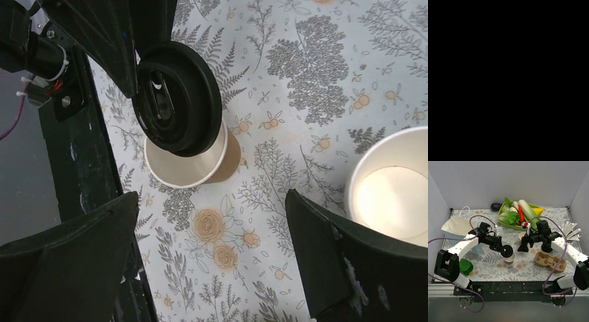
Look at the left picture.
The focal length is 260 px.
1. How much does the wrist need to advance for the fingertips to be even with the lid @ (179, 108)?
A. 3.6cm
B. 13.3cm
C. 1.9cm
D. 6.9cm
D
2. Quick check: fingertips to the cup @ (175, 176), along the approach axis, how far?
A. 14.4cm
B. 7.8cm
B
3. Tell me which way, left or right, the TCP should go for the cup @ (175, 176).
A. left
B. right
A
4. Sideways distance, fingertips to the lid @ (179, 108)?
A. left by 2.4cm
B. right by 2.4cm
A
